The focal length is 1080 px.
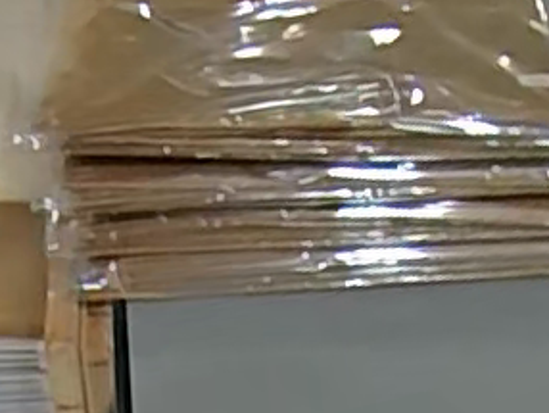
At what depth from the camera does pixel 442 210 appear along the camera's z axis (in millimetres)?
588

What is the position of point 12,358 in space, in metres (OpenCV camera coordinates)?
(-0.175, 0.101, 0.722)

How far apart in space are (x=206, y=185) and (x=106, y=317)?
0.101 m

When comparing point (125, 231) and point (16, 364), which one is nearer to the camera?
point (125, 231)

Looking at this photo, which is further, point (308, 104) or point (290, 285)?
point (290, 285)

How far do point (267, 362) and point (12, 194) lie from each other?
1.280 ft

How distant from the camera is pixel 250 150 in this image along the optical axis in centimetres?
55.1

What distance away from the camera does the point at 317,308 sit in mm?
601

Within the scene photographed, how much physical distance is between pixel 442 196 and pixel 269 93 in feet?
0.367

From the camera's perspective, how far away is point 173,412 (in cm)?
56.6

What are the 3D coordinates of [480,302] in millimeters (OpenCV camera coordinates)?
(117, 55, 608)

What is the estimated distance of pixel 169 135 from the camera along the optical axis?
21.40 inches

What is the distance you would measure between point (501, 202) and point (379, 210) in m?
0.067

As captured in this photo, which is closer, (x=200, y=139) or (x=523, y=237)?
(x=200, y=139)

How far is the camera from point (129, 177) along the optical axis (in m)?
0.560

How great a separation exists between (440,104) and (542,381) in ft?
0.524

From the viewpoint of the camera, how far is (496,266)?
612mm

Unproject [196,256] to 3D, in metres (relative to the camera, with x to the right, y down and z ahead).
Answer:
(-0.043, 0.028, 0.596)

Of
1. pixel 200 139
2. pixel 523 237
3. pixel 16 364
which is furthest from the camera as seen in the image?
pixel 16 364

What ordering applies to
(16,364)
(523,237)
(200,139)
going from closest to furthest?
(200,139) < (523,237) < (16,364)

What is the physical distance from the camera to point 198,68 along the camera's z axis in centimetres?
55.9

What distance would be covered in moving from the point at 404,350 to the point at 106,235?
0.174 metres

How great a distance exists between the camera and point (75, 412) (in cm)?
59.7
